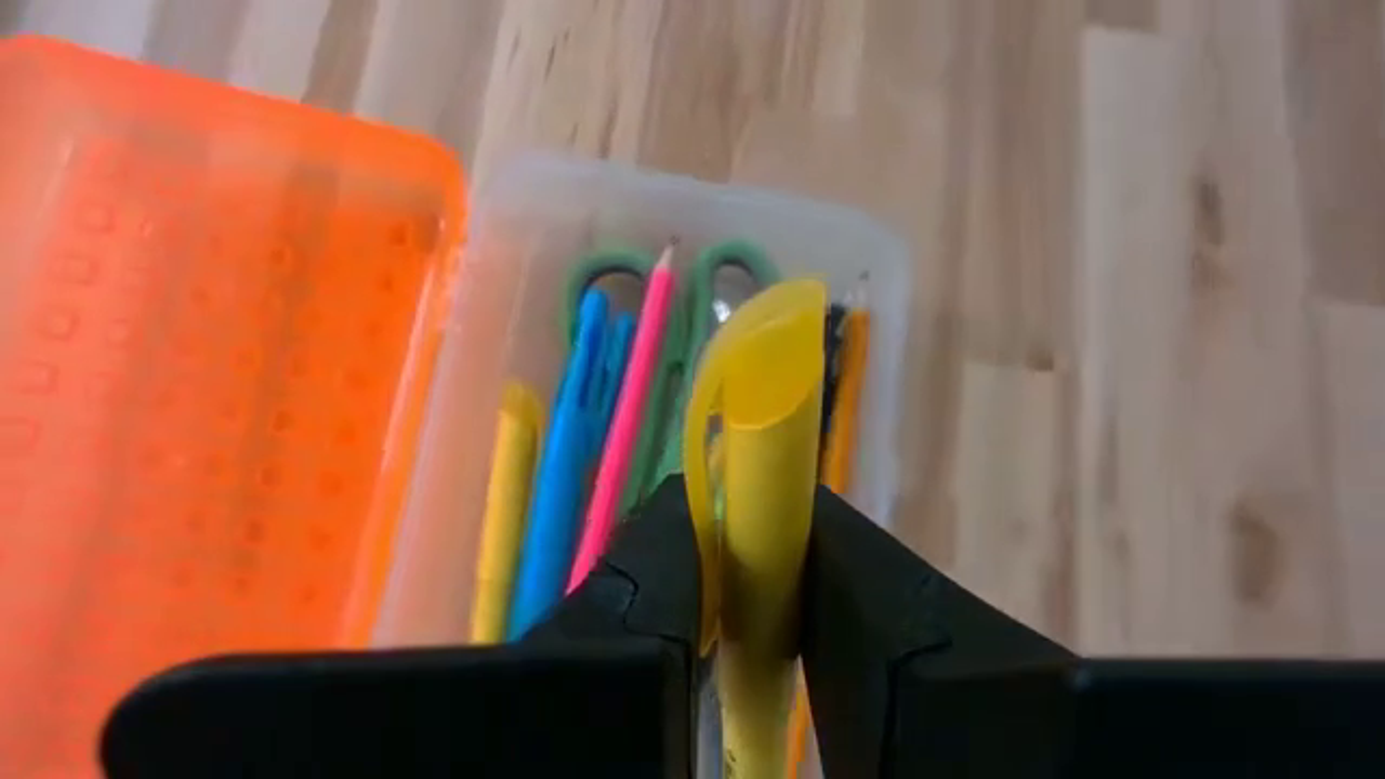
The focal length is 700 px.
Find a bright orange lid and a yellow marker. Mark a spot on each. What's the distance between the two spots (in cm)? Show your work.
Bright orange lid: at (232, 219), depth ≈ 22.3 cm
Yellow marker: at (758, 388), depth ≈ 7.8 cm
Difference across the image ≈ 16.6 cm
Depth difference = 22.3 - 7.8 = 14.5 cm
Straight-line distance = √(difference across the image² + depth difference²) = √(16.6² + 14.5²) = 22.0 cm
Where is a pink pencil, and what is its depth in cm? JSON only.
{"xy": [656, 306], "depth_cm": 21.9}
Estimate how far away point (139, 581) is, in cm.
20.3
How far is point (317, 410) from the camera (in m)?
0.220
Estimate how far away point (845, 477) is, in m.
0.222
